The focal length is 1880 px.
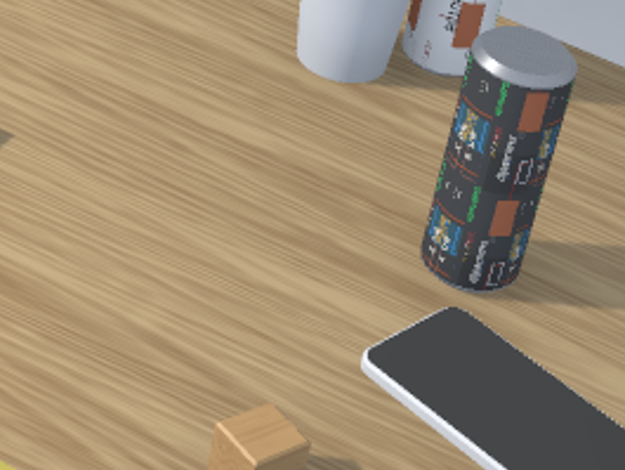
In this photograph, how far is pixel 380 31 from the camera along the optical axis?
109.1cm

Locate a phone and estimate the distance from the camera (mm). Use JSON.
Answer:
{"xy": [522, 423], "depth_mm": 882}

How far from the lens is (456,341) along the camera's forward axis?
3.026ft

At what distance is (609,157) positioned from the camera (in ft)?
3.593

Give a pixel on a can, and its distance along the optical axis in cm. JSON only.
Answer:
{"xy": [496, 157], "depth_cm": 91.5}

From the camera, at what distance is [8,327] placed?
0.891m

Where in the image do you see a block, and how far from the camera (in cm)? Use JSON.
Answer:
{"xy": [258, 457], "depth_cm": 80.5}

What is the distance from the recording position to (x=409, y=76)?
1.129m

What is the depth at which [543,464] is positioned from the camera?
86.2cm

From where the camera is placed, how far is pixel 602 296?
0.985m

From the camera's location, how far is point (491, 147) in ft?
2.994
